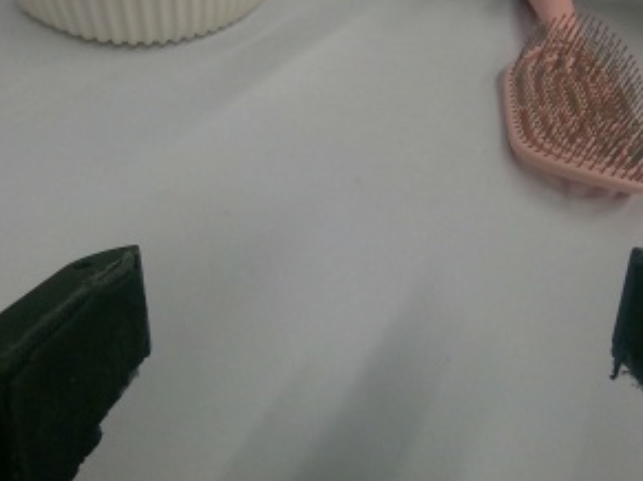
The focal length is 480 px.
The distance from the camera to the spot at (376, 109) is 25.0 cm.
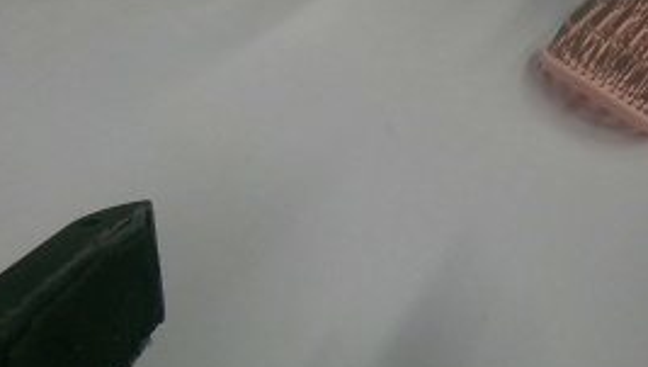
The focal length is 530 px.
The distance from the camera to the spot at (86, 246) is 7.5 cm.
